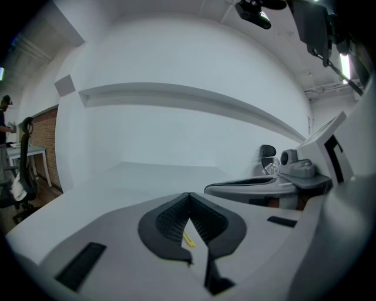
Operator: Tell me how far into the scene the point at (175, 98) sits, measured from the camera. Answer in a sentence.
Robot: The distance between the lens and the point at (175, 98) is 80.1cm.
Operator: Which is closer to the camera if you compare the point at (228, 99) and the point at (258, 127)? Answer in a sentence.
Robot: Depth-wise, of the point at (228, 99) and the point at (258, 127), the nearer is the point at (228, 99).
Operator: Find the distance between the point at (136, 148) and the camera. Tell me briefly.
Robot: The point at (136, 148) appears at a camera distance of 81.1cm.
Operator: In this image, is the point at (195, 144) over 50cm away from the camera?
Robot: Yes
Operator: Could you estimate how far the point at (169, 127) is from the camera? Answer in a sentence.
Robot: Relative to the camera, the point at (169, 127) sits at a depth of 83.3cm.
Operator: Compute the depth of the point at (123, 114) in camera coordinates. Answer in a sentence.
Robot: The z-distance from the camera to the point at (123, 114) is 74.5cm.
